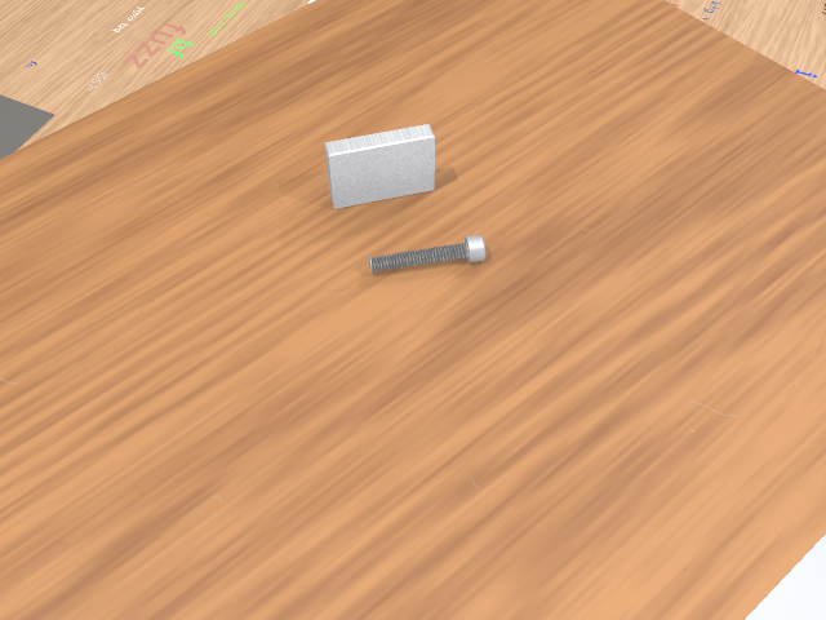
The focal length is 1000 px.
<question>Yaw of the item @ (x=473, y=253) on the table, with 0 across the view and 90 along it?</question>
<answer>Approximately 11°</answer>
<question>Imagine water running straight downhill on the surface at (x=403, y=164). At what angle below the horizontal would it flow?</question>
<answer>Approximately 90°</answer>
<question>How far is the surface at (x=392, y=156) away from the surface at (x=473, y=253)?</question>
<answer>Approximately 6 cm</answer>
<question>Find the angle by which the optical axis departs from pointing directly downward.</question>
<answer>Approximately 39°</answer>
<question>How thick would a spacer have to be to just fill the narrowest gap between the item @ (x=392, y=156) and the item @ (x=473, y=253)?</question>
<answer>Approximately 4 cm</answer>
